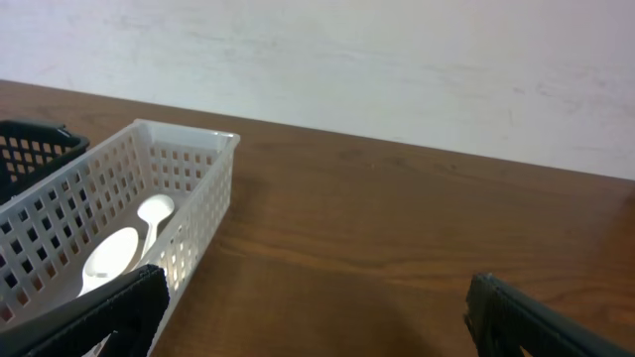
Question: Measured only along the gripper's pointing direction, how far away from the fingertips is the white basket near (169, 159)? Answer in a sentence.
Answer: The white basket near (169, 159) lies ahead of the gripper tips, along the gripper axis, by 11 in.

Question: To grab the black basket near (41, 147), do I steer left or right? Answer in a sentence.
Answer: Measured against the claw, the black basket near (41, 147) lies left.

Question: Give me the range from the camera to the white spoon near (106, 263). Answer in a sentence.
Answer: From the lens, the white spoon near (106, 263) is about 11 in away.

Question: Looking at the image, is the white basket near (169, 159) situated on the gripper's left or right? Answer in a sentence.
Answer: To bring the tool in line with the white basket near (169, 159), nudge it left.

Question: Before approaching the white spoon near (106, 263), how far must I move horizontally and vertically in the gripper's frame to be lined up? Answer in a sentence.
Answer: To line the gripper up with the white spoon near (106, 263) in its own frame, it should move 7 in to the left and 5 in down.

